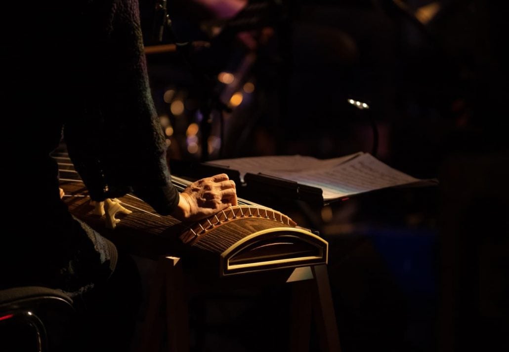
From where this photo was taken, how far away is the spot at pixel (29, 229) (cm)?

About 181.8 cm.

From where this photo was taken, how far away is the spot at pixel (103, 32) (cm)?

About 176.9 cm.

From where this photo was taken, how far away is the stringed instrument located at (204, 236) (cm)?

About 195.9 cm.

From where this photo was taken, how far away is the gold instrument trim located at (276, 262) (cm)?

About 197.8 cm.

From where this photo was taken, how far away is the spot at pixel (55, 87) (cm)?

About 178.6 cm.

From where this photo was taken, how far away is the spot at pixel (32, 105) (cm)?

About 177.5 cm.

